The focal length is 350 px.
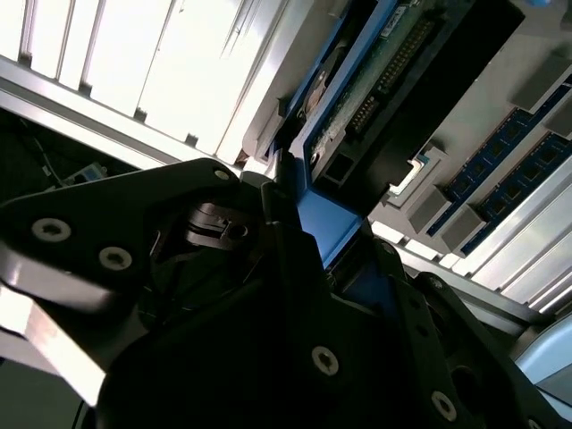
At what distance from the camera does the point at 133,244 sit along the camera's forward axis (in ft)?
0.237

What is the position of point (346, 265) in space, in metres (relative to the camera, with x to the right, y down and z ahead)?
(0.022, 0.019, 0.129)

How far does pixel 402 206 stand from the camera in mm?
276

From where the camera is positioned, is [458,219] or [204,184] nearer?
[204,184]

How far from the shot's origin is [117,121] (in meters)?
0.257

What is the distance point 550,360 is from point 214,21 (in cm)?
42.3

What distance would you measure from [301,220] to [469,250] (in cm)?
21.1

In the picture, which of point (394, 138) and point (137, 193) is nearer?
point (137, 193)

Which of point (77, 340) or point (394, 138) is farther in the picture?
point (394, 138)

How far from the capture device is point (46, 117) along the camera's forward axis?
0.253m

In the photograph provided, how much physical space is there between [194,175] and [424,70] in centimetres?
7.2

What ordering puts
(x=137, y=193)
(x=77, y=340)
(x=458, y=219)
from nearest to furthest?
(x=77, y=340)
(x=137, y=193)
(x=458, y=219)

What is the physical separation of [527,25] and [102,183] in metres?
0.265

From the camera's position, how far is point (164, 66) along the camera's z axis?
9.37 inches

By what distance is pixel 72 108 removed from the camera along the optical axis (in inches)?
9.93

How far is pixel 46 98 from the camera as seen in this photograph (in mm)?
250

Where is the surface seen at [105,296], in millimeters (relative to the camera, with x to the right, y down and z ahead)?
(-32, 15, 63)

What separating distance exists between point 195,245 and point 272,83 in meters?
0.170

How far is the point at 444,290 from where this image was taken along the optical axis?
118 mm

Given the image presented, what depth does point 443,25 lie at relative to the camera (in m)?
0.096

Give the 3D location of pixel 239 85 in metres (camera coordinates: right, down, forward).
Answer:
(-0.031, -0.088, 0.245)

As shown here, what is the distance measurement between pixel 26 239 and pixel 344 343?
0.062 m

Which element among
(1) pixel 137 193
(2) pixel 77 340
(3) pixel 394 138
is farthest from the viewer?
(3) pixel 394 138
